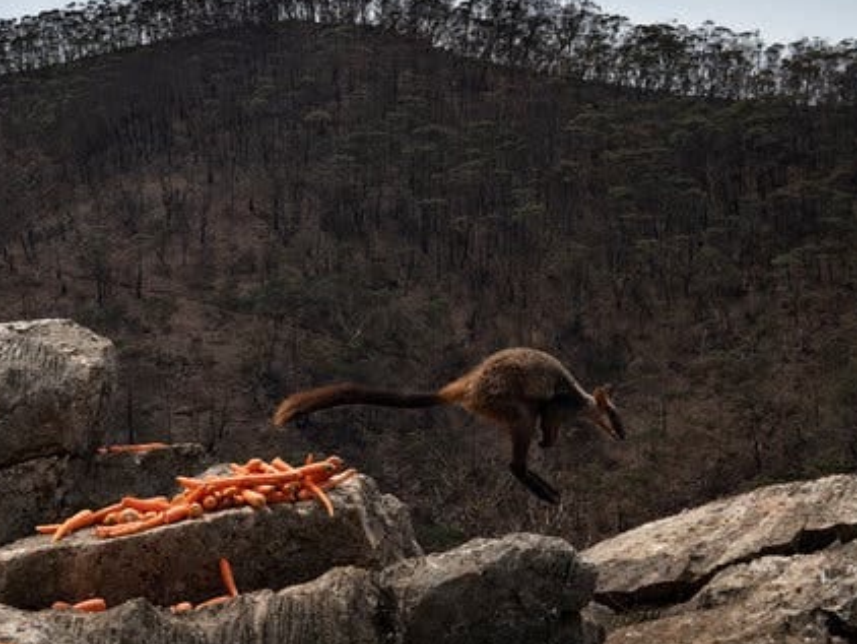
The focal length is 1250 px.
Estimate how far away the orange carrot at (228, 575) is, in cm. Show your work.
Endpoints: (222, 558), (233, 597)
True size ≈ 24.7 cm
Apparent size = sqrt((233 - 222)^2 + (597 - 558)^2) = 41 px
Depth = focal length * true size / apparent size = 1250 * 24.7 / 41 = 753.0 cm
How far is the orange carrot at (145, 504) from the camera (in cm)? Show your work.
Endpoints: (122, 504), (170, 505)
True size ≈ 32.0 cm
Apparent size = sqrt((170 - 122)^2 + (505 - 504)^2) = 48 px
Depth = focal length * true size / apparent size = 1250 * 32.0 / 48 = 833.3 cm
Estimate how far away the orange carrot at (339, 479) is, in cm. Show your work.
Endpoints: (323, 489), (353, 468)
True size ≈ 24.4 cm
Apparent size = sqrt((353 - 323)^2 + (489 - 468)^2) = 37 px
Depth = focal length * true size / apparent size = 1250 * 24.4 / 37 = 824.3 cm
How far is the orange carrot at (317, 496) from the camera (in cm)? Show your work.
Endpoints: (301, 479), (334, 512)
True size ≈ 30.0 cm
Apparent size = sqrt((334 - 301)^2 + (512 - 479)^2) = 47 px
Depth = focal length * true size / apparent size = 1250 * 30.0 / 47 = 797.9 cm
